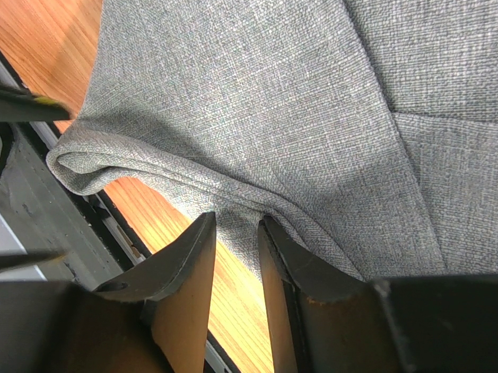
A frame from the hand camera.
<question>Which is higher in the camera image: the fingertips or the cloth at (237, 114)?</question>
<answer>the cloth at (237, 114)</answer>
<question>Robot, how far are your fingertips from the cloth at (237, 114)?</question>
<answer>4.6 centimeters</answer>
